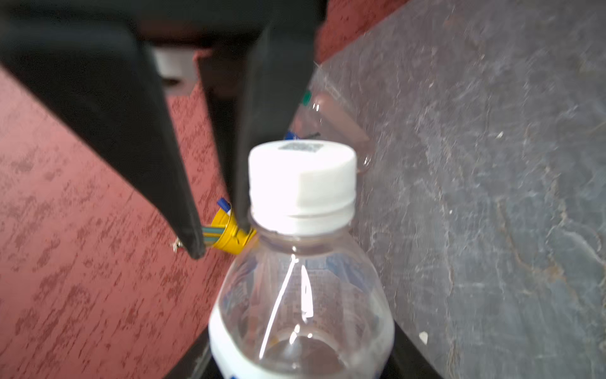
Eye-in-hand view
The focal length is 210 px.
How far is the white label at (225, 355) from me, looking through this camera? I need it in cm. Just the number.
5.9
Give me the range from the camera to point (415, 84). I need it in cm. Just the number.
36.3
What's the camera depth reading for point (334, 18)? I need it in cm. Just the number.
64.4
